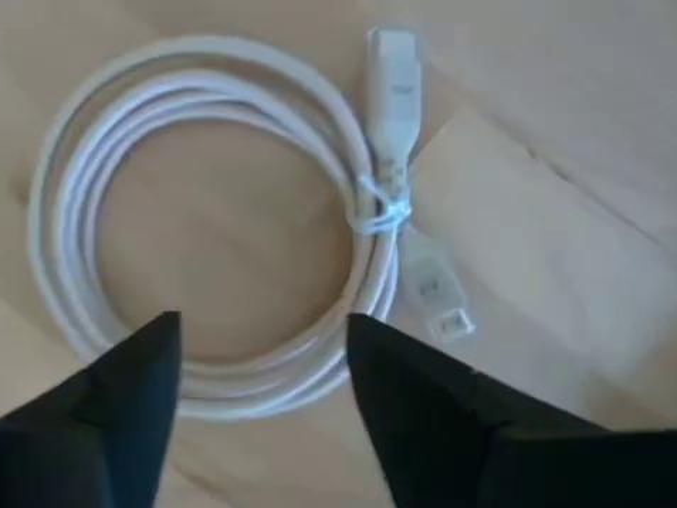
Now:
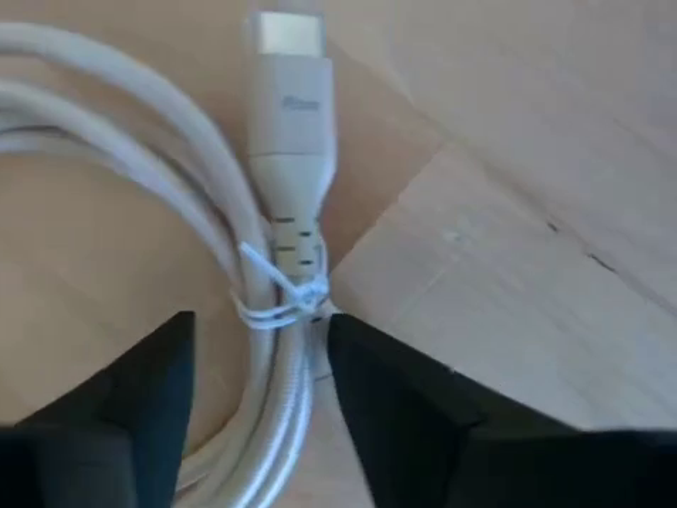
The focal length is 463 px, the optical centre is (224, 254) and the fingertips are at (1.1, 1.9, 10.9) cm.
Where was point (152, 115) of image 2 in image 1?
[303, 94]
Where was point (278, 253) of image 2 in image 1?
[381, 181]
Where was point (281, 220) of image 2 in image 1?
[384, 161]
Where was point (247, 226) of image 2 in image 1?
[363, 165]
